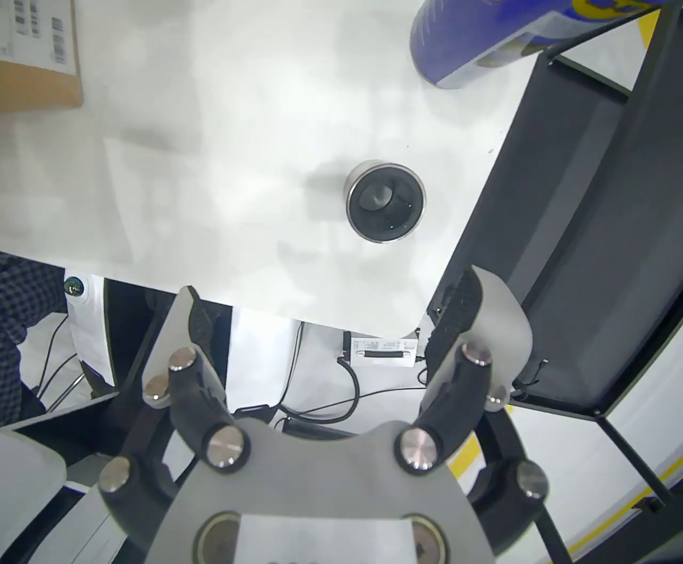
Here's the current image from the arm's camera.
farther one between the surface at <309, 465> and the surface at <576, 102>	the surface at <576, 102>
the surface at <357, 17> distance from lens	17.5 centimetres
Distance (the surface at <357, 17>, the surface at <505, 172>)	68.9 centimetres
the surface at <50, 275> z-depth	59.5 centimetres
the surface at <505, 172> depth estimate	67.9 centimetres
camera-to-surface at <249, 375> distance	63.4 centimetres
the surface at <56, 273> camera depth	60.4 centimetres
